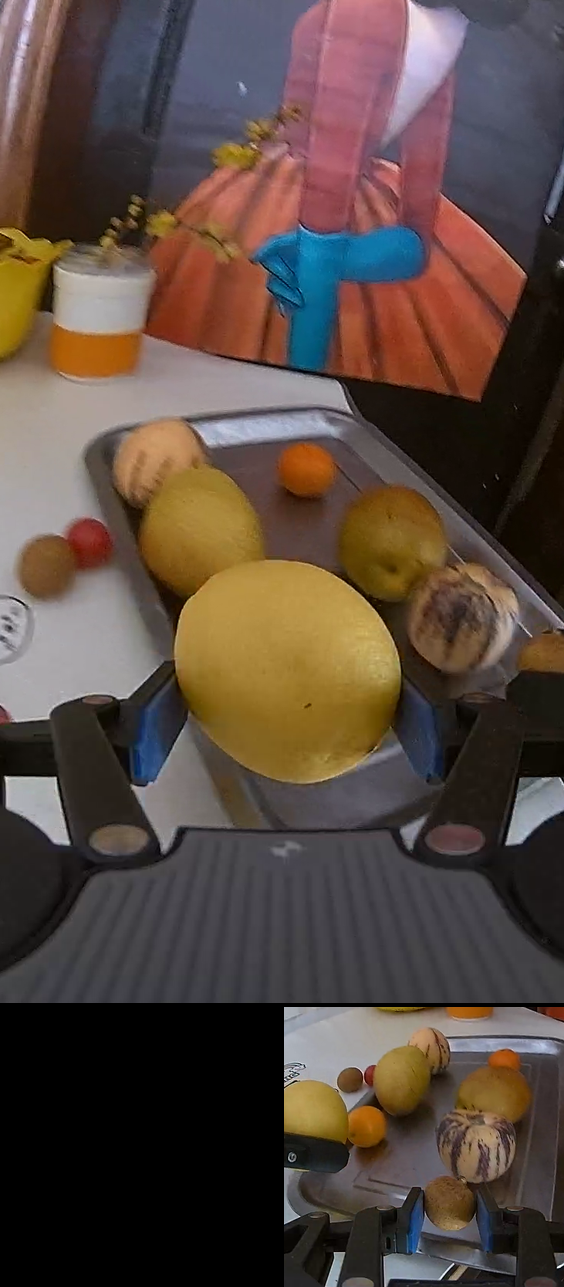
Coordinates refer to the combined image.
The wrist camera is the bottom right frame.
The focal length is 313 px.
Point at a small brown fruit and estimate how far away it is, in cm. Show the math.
Pixel: (449, 1202)
Opposite edges: (448, 1176), (450, 1231)
Apparent size = sqrt((450 - 448)^2 + (1231 - 1176)^2) = 55 px
Physical size: about 2.6 cm
Distance from the camera = focal length * physical size / apparent size = 313 * 2.6 / 55 = 14.8 cm
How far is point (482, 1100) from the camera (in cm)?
22.0
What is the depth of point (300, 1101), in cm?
16.5
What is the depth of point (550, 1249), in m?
0.072
